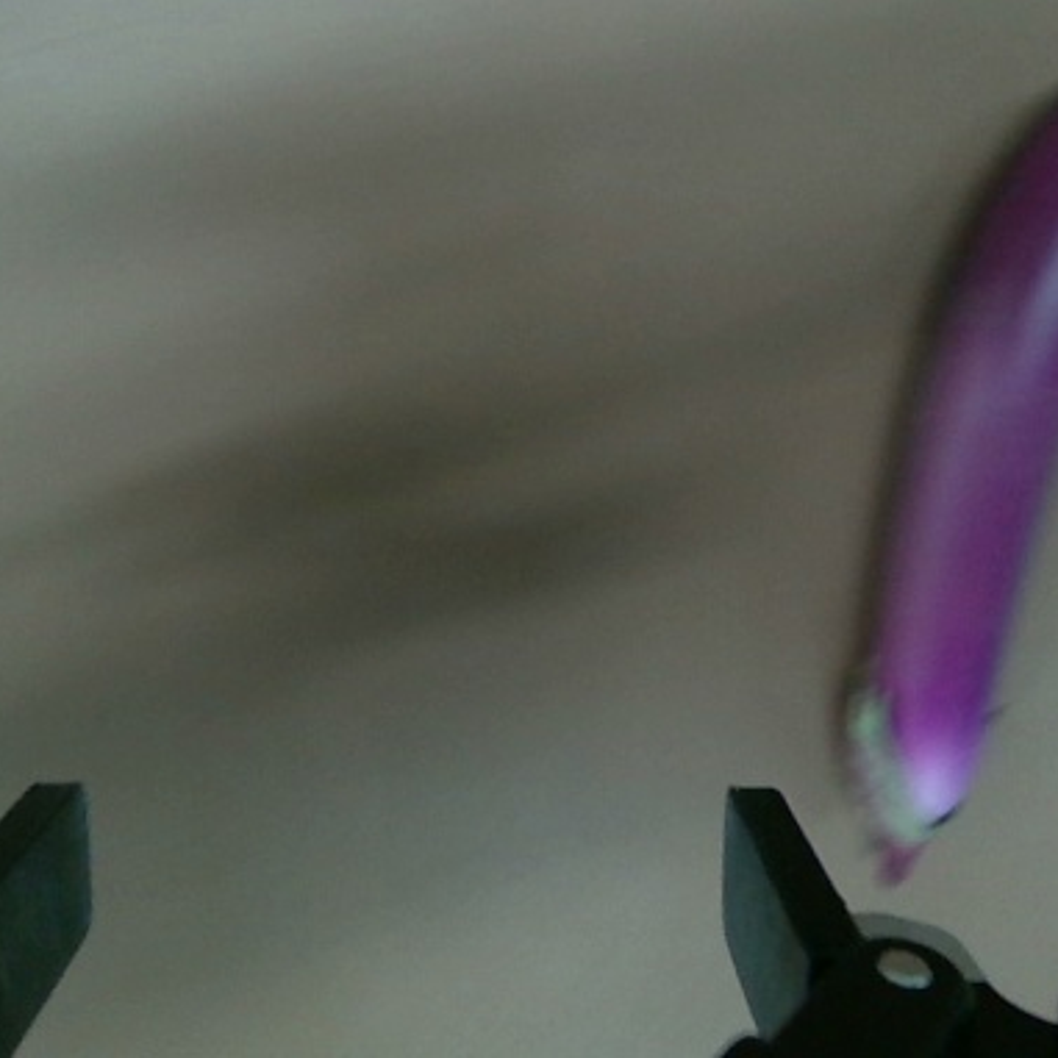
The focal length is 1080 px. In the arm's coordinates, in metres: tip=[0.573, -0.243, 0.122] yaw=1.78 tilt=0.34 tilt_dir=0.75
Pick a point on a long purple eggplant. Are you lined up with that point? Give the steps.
Long purple eggplant: pixel (1053, 240)
Going straight down, the gripper lands at: (352, 476)
Error right in the picture ≈ 0.173 m
Error up in the picture ≈ 0.057 m
Picture right, in the arm's axes = (cos(yaw), sin(yaw)) = (cos(1.78), sin(1.78)) = (-0.208, 0.978)
Picture up, in the arm's axes = (-sin(yaw), cos(yaw)) = (-0.978, -0.208)
Move = error right * picture right + error up * picture up = 0.173 * (-0.208, 0.978) + 0.057 * (-0.978, -0.208) = (-0.092, 0.157) m
Goal = tip + move = (0.573, -0.243) + (-0.092, 0.157) = (0.481, -0.086) m
Length of the move = sqrt((-0.092)^2 + 0.157^2) = 0.182 m
Lined up (within 0.02 m)? 0.182 >= 0.02, so no
